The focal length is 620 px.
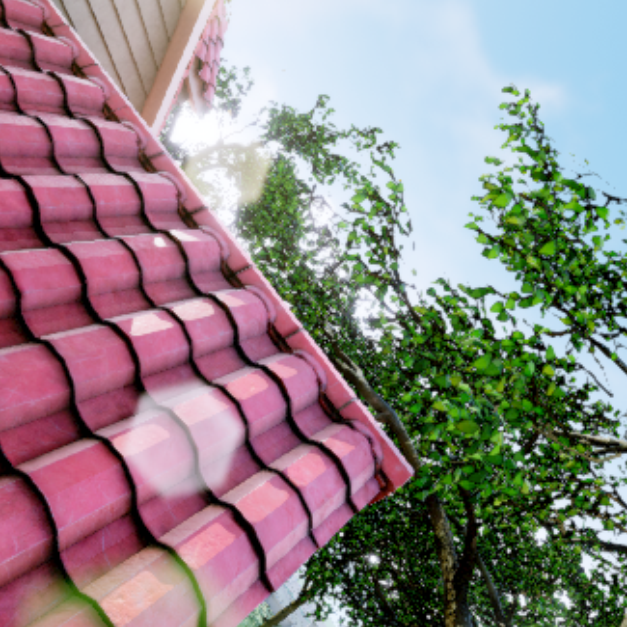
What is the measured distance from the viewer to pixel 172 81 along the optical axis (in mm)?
7431

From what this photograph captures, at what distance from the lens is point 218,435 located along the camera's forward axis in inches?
125

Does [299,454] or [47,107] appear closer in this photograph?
[299,454]

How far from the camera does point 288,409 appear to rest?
12.2 ft

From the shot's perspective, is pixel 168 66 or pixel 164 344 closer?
pixel 164 344

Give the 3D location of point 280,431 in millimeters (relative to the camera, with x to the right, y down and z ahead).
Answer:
(-219, 675, 3626)

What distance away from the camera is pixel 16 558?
218cm

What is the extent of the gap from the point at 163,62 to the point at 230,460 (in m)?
5.89

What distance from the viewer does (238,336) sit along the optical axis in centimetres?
382

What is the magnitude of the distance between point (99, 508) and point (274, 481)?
1014mm

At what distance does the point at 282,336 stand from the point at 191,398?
3.44 ft

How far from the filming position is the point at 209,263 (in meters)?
4.11

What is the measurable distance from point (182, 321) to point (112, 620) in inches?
64.8

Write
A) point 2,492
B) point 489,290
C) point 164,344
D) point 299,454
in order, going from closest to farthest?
point 2,492 < point 164,344 < point 299,454 < point 489,290

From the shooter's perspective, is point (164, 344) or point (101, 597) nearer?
point (101, 597)

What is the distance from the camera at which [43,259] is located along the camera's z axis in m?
3.09

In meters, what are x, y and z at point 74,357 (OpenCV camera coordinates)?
(-1.15, 0.21, 2.82)

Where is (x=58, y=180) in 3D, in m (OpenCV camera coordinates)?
(-1.57, -0.82, 3.55)

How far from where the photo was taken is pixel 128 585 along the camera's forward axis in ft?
7.83

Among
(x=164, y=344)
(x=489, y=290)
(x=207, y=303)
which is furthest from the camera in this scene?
(x=489, y=290)

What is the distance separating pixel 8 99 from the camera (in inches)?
150

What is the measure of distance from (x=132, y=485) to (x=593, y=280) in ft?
25.4

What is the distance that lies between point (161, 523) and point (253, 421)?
837 millimetres
